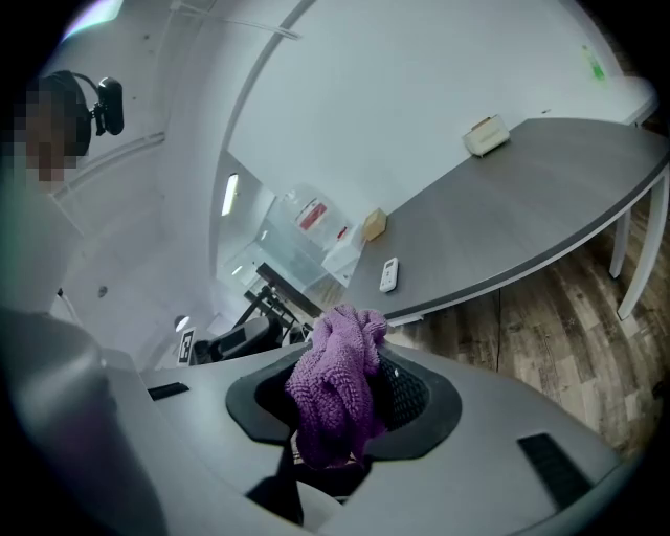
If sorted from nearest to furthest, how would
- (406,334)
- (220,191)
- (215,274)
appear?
1. (406,334)
2. (220,191)
3. (215,274)

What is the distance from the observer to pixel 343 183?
0.943 metres

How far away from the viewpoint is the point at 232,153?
0.992m

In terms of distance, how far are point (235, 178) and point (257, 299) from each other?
229.7 centimetres

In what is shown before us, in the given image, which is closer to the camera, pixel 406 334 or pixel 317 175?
pixel 317 175

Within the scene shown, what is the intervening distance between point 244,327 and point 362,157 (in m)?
0.981

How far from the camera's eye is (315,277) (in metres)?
4.314

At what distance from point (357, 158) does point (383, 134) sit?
0.663 ft

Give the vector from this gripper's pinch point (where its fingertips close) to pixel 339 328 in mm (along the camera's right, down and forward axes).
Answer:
(5, -10, -4)

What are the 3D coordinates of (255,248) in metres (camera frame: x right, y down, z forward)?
(-2.492, -0.468, 4.181)

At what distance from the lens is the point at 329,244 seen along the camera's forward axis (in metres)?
0.983

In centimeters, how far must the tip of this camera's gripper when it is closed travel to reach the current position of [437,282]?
30.3

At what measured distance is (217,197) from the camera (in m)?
1.382

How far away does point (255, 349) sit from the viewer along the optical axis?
169 millimetres

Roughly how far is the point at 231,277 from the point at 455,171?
14.756 ft

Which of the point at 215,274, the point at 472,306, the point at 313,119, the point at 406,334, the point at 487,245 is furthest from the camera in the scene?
the point at 215,274

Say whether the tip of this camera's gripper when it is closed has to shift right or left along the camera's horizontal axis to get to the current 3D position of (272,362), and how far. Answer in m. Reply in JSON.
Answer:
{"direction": "left", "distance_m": 0.029}

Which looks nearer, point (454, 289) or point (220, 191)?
point (454, 289)

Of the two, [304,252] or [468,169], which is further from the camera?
[304,252]

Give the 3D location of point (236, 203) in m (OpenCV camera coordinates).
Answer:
(-2.500, -1.440, 3.150)

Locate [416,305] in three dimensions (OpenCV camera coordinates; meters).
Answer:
(0.161, 0.089, 0.322)

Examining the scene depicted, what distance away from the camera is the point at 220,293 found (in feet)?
12.123

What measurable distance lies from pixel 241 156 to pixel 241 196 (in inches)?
103.64

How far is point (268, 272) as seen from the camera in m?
1.974

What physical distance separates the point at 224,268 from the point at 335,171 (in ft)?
13.042

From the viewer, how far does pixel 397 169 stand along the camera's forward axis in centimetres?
79.6

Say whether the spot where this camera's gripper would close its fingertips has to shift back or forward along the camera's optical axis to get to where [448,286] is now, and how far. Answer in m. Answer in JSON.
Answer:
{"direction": "forward", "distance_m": 0.179}
